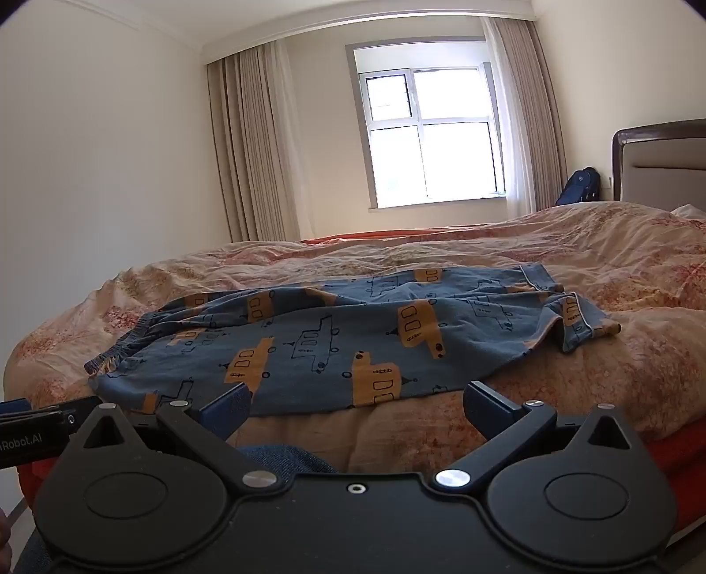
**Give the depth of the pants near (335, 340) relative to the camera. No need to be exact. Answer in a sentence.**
By my estimate, the pants near (335, 340) are 35 cm from the camera.

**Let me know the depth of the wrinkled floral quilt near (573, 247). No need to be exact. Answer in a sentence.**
From where the picture was taken, the wrinkled floral quilt near (573, 247) is about 52 cm away.

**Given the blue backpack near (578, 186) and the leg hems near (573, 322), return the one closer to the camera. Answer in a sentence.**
Looking at the blue backpack near (578, 186) and the leg hems near (573, 322), the camera sits closer to the leg hems.

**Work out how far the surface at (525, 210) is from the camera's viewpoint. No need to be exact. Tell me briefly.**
The surface at (525, 210) sits 258 cm from the camera.

